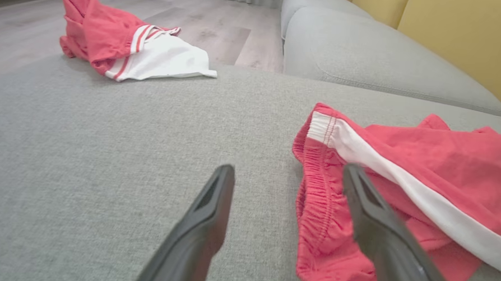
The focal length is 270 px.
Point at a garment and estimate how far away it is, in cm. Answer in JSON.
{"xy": [134, 50], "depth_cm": 33.4}
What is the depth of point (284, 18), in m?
1.967
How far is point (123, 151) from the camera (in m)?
0.222
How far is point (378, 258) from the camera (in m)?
0.078
